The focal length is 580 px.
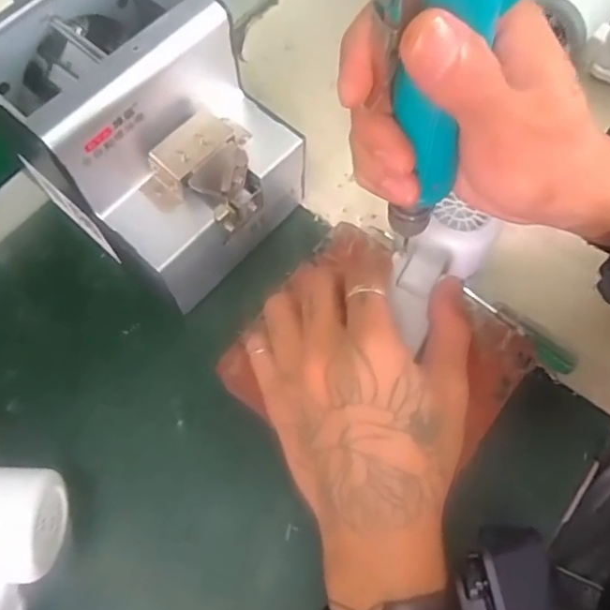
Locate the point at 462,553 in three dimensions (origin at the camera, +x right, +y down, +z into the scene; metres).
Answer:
(0.078, 0.124, 0.296)

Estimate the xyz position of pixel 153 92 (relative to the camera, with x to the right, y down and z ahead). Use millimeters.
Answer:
(-81, -114, 300)

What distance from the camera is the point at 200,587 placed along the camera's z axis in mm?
335

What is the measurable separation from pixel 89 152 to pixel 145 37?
0.07 m

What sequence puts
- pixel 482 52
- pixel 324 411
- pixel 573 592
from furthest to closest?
pixel 573 592 > pixel 324 411 > pixel 482 52

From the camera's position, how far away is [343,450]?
0.884 ft

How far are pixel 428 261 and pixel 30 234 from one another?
27.7cm

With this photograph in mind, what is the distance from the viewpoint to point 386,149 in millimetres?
234

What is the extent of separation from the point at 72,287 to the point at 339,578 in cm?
26.4

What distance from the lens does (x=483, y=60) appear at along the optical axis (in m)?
0.19

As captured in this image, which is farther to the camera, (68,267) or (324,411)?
(68,267)

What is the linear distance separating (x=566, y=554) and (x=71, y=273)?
44.9cm

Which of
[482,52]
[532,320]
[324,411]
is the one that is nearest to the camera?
[482,52]

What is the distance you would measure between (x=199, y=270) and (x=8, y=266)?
0.14m

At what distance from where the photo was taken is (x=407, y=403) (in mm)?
266

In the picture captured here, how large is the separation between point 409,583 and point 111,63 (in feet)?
0.95

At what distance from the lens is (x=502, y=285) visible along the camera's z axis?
0.39m

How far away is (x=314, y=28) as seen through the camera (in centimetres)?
48.8

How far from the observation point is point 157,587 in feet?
1.09

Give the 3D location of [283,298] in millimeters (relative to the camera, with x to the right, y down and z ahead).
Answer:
(-12, -4, 312)

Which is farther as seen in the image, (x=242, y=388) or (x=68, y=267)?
(x=68, y=267)

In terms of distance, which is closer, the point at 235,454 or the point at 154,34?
the point at 154,34

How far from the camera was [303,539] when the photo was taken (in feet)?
1.12
